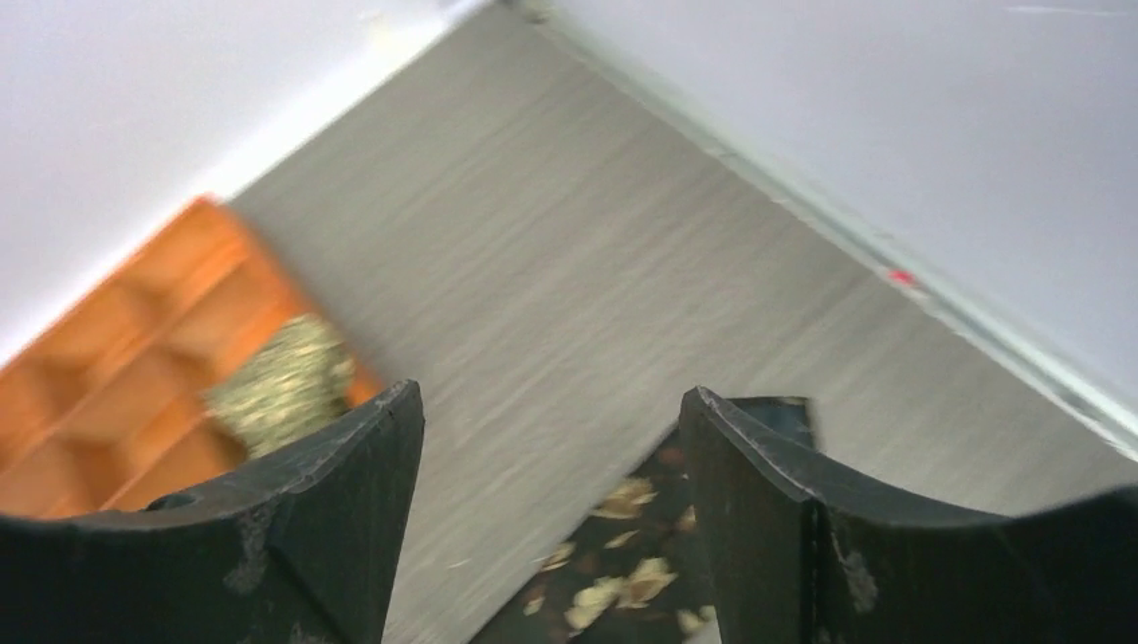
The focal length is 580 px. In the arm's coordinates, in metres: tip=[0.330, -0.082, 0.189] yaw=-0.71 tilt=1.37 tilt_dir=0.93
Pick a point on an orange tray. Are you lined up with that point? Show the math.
Orange tray: pixel (112, 442)
Spot straight below the gripper: (652, 514)
Gap right in the image ≈ -0.370 m
Gap up in the image ≈ 0.063 m
Image right, in the arm's axes = (cos(yaw), sin(yaw)) = (cos(-0.71), sin(-0.71)) = (0.758, -0.652)
Image up, in the arm's axes = (-sin(yaw), cos(yaw)) = (0.652, 0.758)
Move = gap right × image right + gap up × image up = -0.370 × (0.758, -0.652) + 0.063 × (0.652, 0.758) = (-0.239, 0.289) m
Goal = tip + move = (0.330, -0.082) + (-0.239, 0.289) = (0.091, 0.207) m
Distance to move = √((-0.239)² + 0.289²) = 0.375 m
Lined up (within 0.02 m)? 0.375 ≥ 0.02, so no
